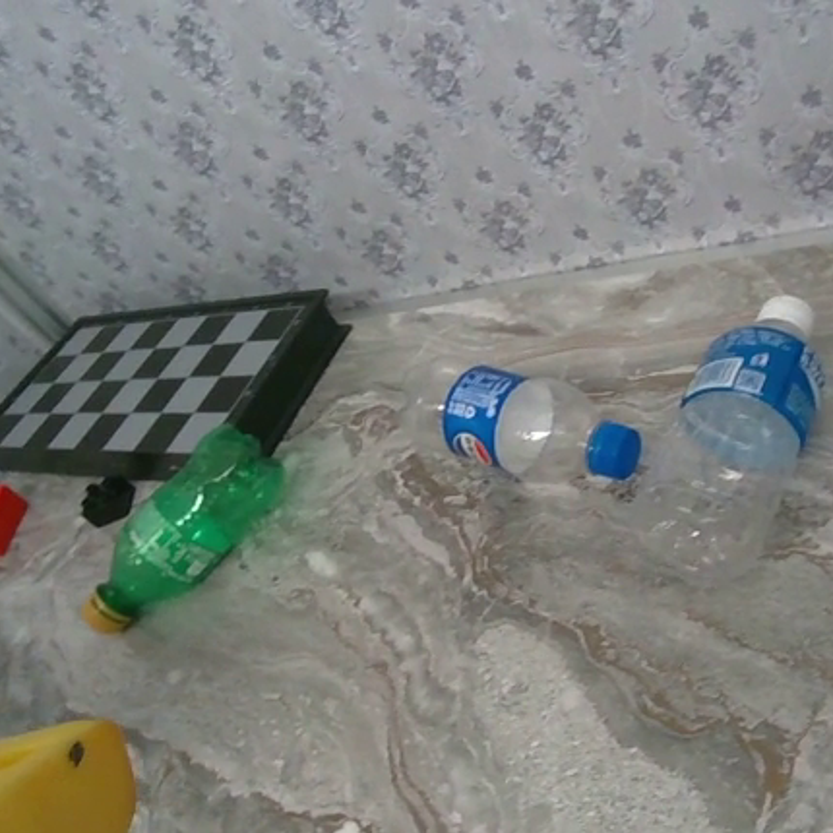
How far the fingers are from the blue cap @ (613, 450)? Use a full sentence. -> Measured at the fingertips, my distance to the blue cap @ (613, 450) is 32 centimeters.
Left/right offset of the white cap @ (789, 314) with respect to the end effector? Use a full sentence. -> Measured left/right from the fingertips, the white cap @ (789, 314) sits 16 centimeters to the right.
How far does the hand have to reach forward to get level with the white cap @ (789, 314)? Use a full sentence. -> Measured along the approach axis, the fingertips are short of the white cap @ (789, 314) by 33 centimeters.
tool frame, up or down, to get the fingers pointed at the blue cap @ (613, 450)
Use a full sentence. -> For pointing at the blue cap @ (613, 450), the required vertical shift in the tool frame is down.
